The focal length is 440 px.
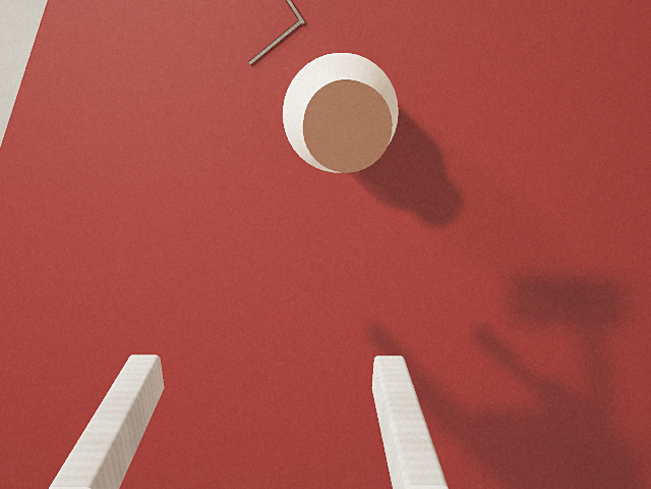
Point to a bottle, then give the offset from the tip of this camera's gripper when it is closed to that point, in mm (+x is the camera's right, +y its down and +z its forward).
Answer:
[340,112], offset (21, -80, 19)

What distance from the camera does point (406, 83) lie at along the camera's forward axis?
0.889 feet

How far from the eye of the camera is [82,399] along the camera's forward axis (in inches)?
13.95

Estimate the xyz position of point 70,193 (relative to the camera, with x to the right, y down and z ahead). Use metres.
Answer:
(-0.170, -0.034, 0.291)

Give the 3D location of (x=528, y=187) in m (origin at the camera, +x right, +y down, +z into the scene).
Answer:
(0.135, -0.038, 0.298)

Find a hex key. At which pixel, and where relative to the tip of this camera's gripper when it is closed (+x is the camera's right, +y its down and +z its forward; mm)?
(281, 36), offset (-10, -158, 130)

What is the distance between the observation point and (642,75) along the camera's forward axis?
27.3 centimetres

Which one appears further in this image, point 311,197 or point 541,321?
point 541,321

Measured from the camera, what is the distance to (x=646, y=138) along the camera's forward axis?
287 millimetres

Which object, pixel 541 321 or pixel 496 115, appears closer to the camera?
pixel 496 115

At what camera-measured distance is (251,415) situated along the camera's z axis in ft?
1.195

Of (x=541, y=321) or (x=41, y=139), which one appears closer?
(x=41, y=139)

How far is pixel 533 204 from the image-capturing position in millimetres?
302

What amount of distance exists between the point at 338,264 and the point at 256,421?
0.157 meters

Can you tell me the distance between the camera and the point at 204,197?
294 millimetres

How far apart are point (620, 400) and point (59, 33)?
484 mm

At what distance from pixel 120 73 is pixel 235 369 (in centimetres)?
22.4

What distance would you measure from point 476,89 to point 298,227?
143 mm

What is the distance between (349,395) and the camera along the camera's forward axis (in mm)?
359
